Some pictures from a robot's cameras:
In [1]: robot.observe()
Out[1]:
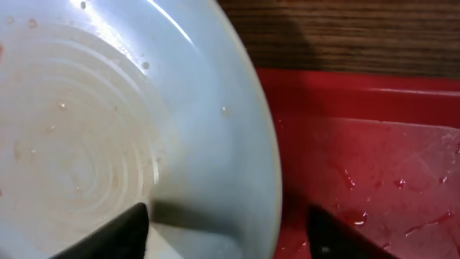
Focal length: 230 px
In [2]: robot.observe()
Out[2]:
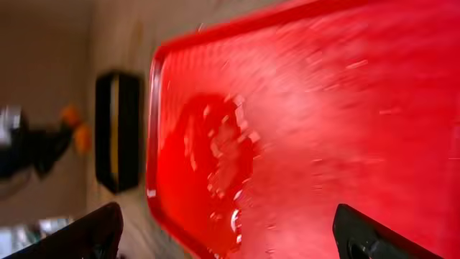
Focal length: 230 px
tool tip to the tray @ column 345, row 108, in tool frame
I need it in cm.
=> 9.2 right, then 1.0 up, then 10.2 forward
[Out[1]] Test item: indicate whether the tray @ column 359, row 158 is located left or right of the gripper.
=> right
